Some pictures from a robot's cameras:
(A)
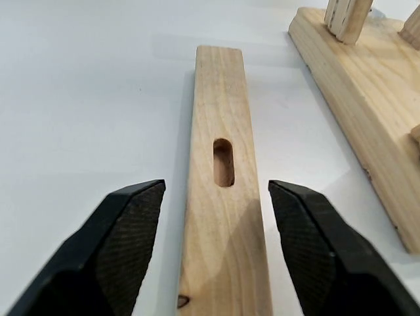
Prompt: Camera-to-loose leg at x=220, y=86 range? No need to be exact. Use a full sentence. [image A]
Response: The camera is separated from the loose leg at x=220, y=86 by 13 centimetres.

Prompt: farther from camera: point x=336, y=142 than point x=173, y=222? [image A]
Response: Yes

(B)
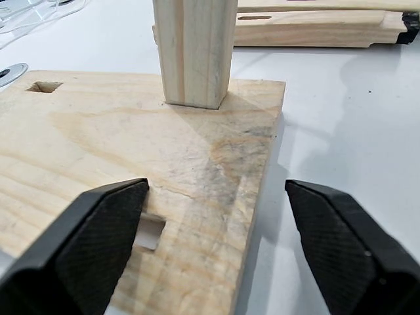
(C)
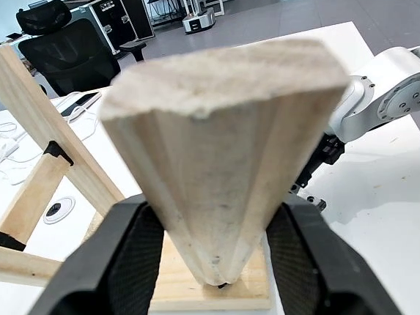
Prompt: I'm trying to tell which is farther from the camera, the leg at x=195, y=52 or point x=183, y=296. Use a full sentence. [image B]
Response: Of the leg at x=195, y=52 and point x=183, y=296, the one sitting further away is the leg at x=195, y=52.

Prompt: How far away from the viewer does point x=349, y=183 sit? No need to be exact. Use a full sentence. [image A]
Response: The photo places point x=349, y=183 at a depth of 13 centimetres.

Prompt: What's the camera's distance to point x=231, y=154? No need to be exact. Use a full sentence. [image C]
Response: The estimated depth of point x=231, y=154 from the camera is 5 centimetres.

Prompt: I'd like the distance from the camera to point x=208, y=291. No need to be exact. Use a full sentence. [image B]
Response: The estimated depth of point x=208, y=291 from the camera is 7 centimetres.

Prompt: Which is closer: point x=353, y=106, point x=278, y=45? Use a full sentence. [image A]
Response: Comparing how far point x=353, y=106 and point x=278, y=45 are from the camera, the nearer is point x=353, y=106.

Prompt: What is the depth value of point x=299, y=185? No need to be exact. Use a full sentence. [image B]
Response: From where the picture was taken, point x=299, y=185 is about 8 centimetres away.

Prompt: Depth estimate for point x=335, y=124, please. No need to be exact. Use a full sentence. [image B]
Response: The depth of point x=335, y=124 is 14 centimetres.

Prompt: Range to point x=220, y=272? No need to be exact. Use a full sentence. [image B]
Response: The camera is separated from point x=220, y=272 by 8 centimetres.

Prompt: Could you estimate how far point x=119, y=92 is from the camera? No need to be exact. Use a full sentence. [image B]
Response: From where the picture was taken, point x=119, y=92 is about 15 centimetres away.

